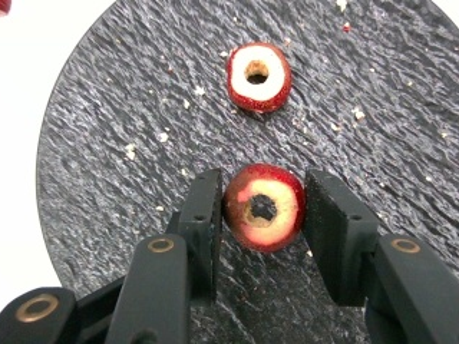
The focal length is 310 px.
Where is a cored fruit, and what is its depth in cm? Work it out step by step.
Location: (280, 214)
Edge pixels: (250, 246), (277, 166)
Size in pixels = sqrt((277 - 250)^2 + (246 - 166)^2) = 84 px
True size: about 2.4 cm
Depth = focal length * true size / size in pixels = 310 * 2.4 / 84 = 8.9 cm
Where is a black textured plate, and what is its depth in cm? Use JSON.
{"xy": [419, 156], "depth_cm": 13.8}
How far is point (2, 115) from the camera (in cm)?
17.9
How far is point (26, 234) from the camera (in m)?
0.17
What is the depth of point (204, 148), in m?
0.15
